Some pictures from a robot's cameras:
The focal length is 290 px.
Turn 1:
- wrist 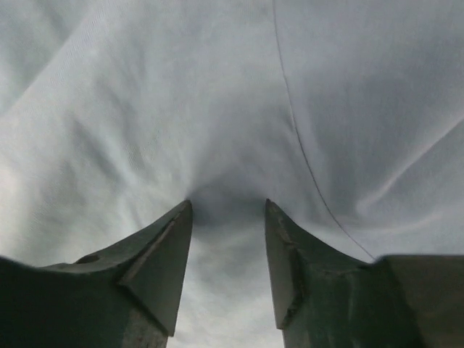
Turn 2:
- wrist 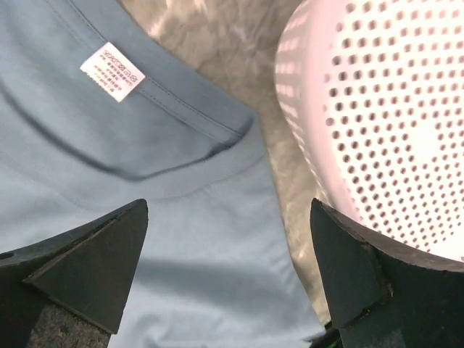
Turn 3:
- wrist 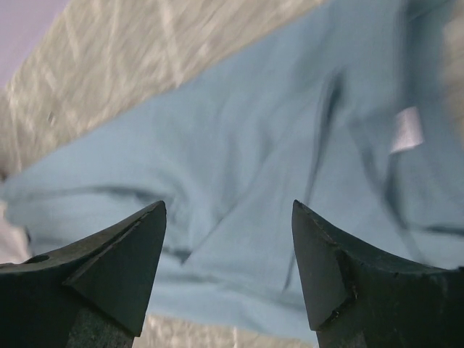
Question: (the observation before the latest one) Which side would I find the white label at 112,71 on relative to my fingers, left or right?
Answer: left

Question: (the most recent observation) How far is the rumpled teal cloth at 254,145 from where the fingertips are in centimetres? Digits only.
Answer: 11

